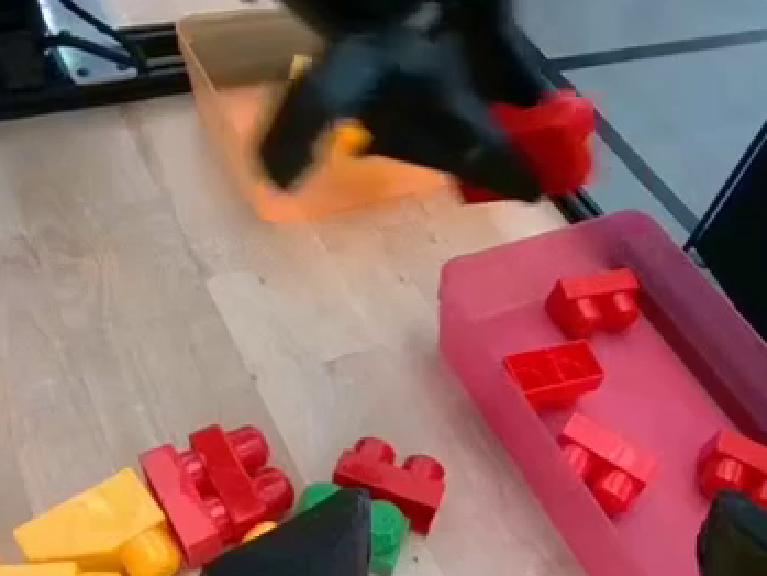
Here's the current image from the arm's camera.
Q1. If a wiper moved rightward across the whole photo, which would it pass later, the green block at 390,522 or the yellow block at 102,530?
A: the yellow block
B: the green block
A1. B

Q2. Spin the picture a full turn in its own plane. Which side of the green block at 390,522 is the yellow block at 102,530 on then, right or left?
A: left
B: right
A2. A

